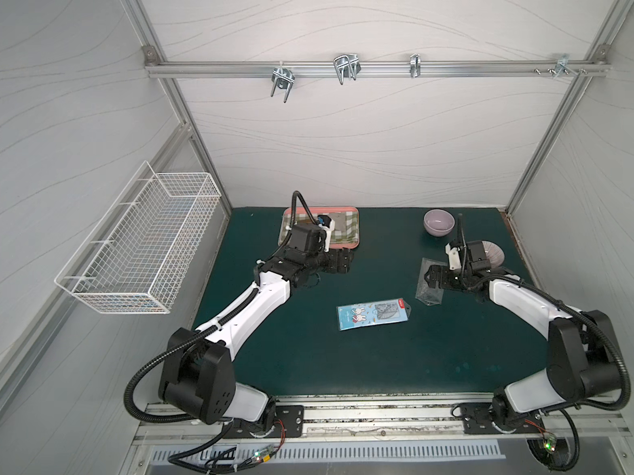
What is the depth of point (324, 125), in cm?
98.8
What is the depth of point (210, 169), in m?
1.069
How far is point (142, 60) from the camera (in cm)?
77.3
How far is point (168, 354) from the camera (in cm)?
40.1
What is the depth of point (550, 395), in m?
0.529
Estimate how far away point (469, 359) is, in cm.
86.5
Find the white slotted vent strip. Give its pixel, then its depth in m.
(280, 451), 0.713 m
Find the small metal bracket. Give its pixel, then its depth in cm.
(415, 69), 79.4 cm
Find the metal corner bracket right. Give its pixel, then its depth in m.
(563, 61), 0.778 m
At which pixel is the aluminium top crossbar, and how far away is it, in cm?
(153, 68), 78.1 cm
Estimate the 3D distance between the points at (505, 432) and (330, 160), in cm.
97.1
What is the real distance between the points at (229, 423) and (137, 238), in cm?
50.8
